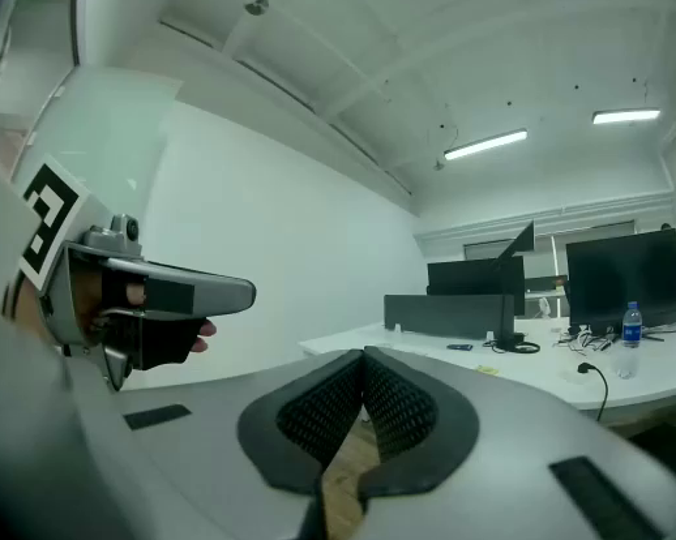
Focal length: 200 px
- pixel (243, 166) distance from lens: 157 centimetres
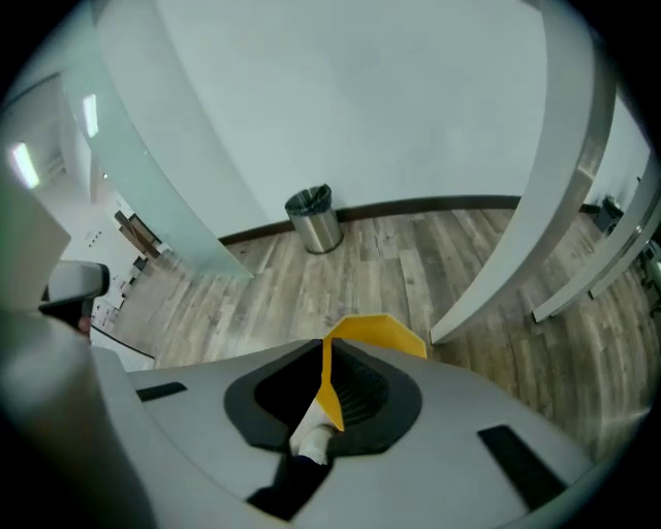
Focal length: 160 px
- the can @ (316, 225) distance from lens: 74 centimetres
